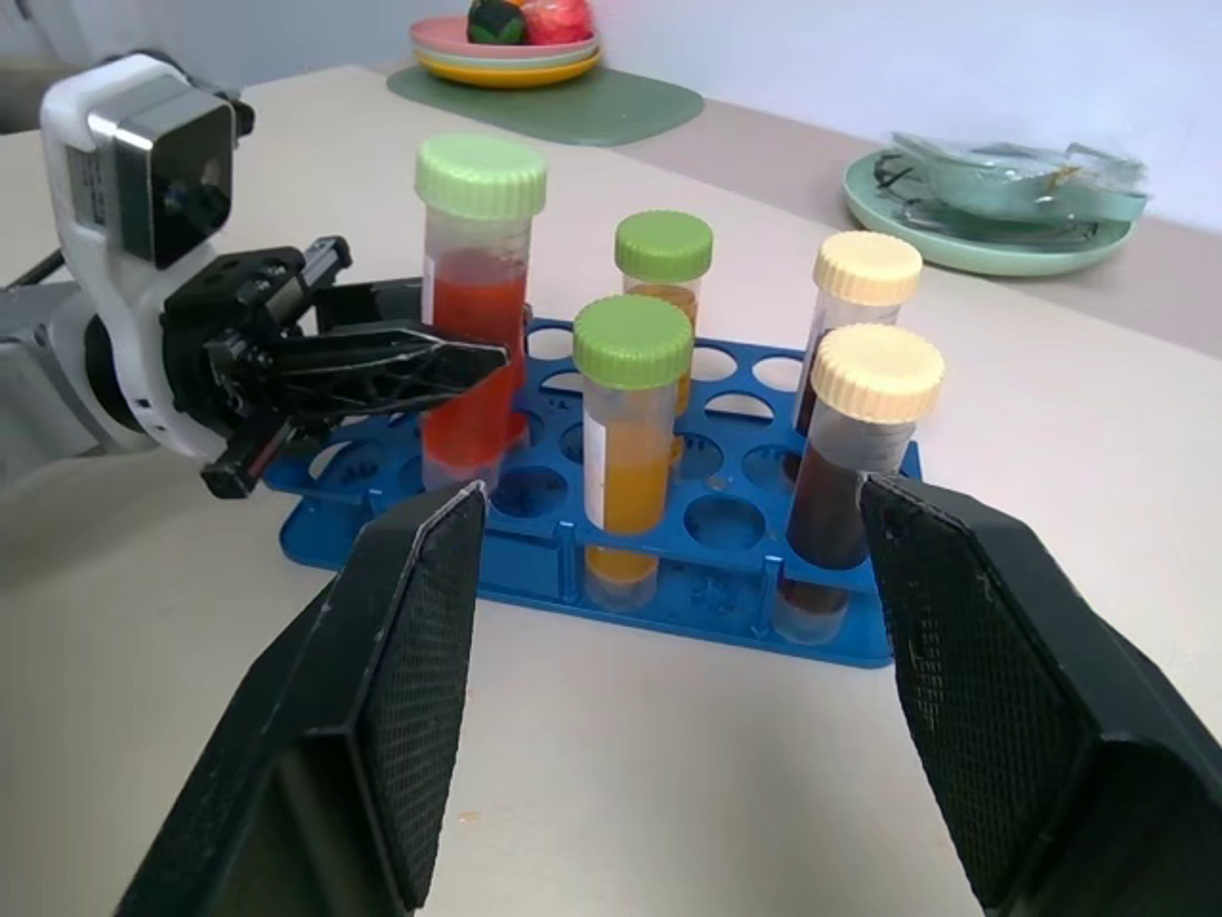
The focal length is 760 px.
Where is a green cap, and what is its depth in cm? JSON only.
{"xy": [631, 339], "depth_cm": 21.6}
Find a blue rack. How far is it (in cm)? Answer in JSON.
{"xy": [722, 549], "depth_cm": 26.3}
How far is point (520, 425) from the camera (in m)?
0.292
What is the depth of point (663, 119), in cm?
71.2
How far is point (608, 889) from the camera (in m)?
0.205
